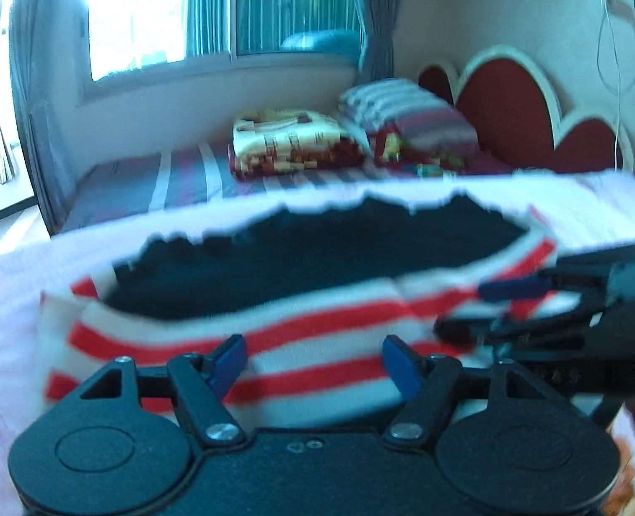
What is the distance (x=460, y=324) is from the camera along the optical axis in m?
0.159

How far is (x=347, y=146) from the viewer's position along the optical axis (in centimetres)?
113.8

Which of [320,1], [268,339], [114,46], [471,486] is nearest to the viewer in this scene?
[471,486]

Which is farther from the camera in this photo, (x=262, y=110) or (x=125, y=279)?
(x=262, y=110)

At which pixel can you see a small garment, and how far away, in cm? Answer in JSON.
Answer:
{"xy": [307, 319], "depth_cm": 17.5}

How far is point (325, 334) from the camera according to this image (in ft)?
0.550

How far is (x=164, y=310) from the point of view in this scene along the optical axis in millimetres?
188

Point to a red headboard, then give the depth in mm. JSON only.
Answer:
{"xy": [504, 105], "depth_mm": 1218}

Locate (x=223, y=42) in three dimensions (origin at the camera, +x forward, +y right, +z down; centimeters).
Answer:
(142.0, -54.0, -125.2)

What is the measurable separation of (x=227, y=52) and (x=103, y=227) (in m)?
1.540

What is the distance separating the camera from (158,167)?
4.160ft

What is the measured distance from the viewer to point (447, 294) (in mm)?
196

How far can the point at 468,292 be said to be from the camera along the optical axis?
20.2 centimetres

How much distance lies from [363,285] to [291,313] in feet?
0.170

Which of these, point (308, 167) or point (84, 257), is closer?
point (84, 257)

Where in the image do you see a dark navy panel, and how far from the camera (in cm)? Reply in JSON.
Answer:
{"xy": [315, 256], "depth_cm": 25.1}

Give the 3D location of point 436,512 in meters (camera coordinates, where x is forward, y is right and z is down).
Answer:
(0.037, 0.021, 0.044)

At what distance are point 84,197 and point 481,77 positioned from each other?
2007 mm

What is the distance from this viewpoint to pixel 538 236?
0.268 meters

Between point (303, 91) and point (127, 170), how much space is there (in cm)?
104.4
